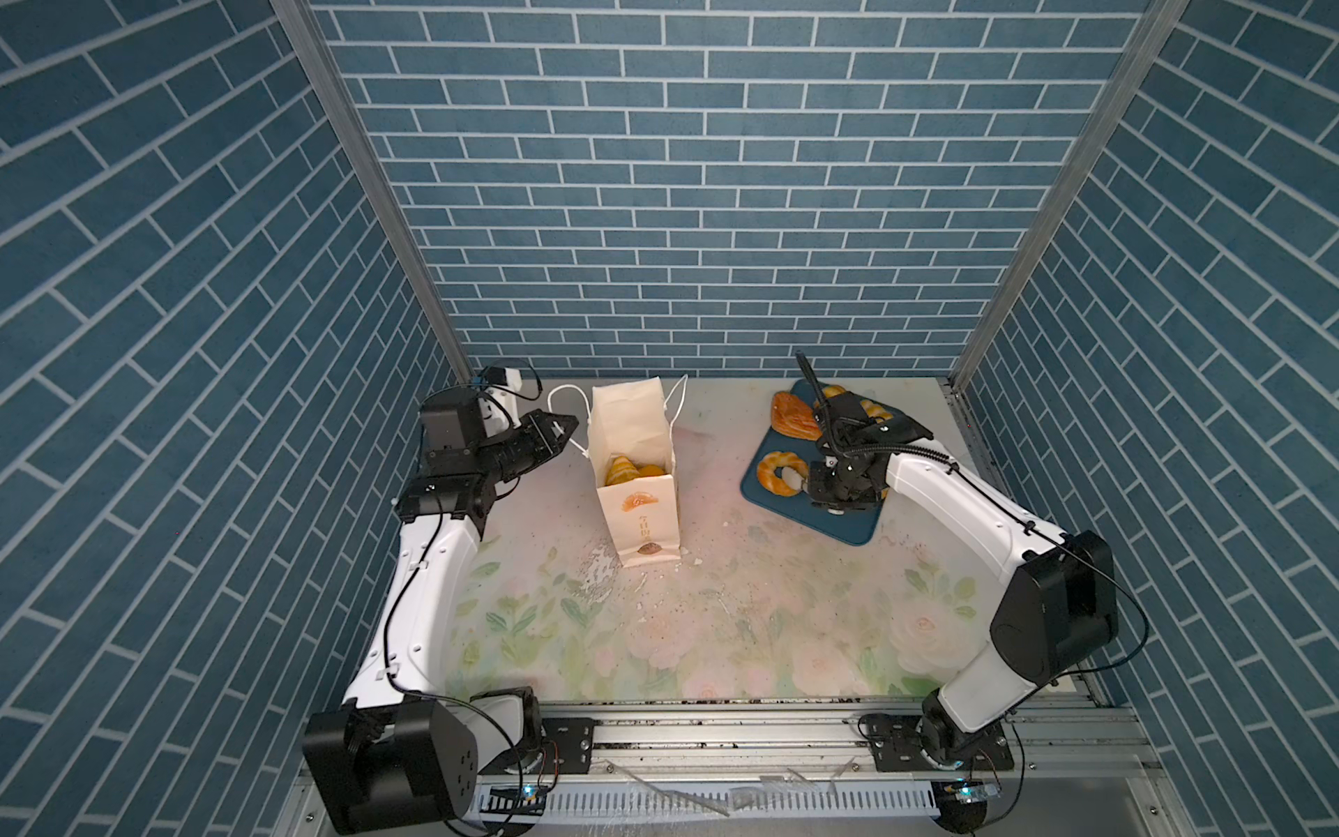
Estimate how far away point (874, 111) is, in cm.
82.8
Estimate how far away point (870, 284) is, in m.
1.085
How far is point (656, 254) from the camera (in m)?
1.027
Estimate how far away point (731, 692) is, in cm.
80.2
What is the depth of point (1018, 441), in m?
1.064
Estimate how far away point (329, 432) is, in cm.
79.9
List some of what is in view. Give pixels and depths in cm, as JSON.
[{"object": "aluminium base rail", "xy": [607, 770], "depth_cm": 73.5}]
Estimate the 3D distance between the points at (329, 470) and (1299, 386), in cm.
126.1
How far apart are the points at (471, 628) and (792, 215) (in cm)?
93.0
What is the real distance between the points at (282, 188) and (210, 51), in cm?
15.8
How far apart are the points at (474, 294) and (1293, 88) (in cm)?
127.1
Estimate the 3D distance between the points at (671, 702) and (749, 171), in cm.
90.3
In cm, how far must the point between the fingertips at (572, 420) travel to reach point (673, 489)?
18.3
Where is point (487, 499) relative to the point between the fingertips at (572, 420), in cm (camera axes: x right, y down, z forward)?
-4.7, 9.0, -19.8
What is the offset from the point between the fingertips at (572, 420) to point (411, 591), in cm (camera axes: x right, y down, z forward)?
-6.9, 15.6, -31.3
